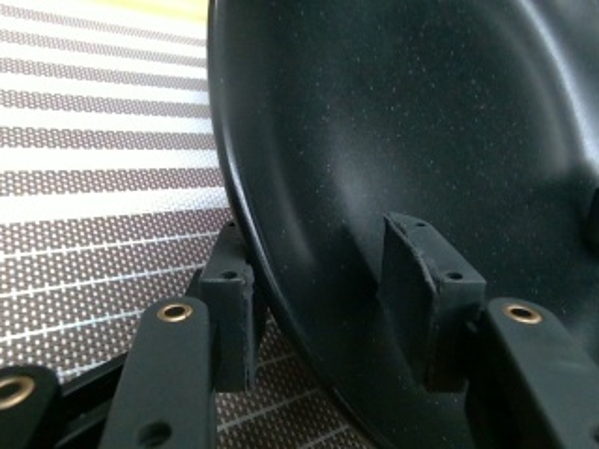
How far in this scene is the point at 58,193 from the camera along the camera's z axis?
0.131 meters

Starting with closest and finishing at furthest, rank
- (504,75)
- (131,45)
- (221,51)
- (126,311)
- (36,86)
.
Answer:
1. (221,51)
2. (126,311)
3. (36,86)
4. (504,75)
5. (131,45)

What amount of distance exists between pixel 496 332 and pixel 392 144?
0.080 meters

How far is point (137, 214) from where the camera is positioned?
5.48 inches

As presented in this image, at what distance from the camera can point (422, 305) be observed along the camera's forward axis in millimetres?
76

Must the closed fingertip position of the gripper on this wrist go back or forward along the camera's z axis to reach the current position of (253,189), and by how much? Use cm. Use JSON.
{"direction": "back", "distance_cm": 2.8}

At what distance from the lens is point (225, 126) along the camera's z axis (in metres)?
0.084

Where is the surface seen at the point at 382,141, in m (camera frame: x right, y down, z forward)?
(0.026, -0.026, 0.130)

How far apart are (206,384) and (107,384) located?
0.072ft

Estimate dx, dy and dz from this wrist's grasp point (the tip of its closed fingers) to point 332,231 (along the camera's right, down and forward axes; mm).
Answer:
(3, -6, -14)

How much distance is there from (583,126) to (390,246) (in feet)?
0.502

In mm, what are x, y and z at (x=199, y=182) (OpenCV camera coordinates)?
(-40, -17, 162)

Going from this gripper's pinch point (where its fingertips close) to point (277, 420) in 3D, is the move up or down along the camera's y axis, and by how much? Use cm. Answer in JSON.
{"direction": "down", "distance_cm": 4.7}

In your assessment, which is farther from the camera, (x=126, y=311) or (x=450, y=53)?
(x=450, y=53)

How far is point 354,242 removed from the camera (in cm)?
10.3

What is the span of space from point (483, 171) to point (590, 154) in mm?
67

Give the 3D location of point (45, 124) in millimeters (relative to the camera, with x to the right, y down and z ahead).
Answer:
(-95, -38, 148)

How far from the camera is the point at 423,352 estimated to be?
0.245ft

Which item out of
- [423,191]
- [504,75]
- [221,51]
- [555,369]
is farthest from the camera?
[504,75]

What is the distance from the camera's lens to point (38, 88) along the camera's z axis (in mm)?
159

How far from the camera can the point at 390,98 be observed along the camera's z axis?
0.454ft

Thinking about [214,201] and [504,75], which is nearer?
[214,201]

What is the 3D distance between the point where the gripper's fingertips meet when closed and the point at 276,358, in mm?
38

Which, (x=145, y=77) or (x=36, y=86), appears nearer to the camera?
(x=36, y=86)

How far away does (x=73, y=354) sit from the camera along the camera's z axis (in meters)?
0.102
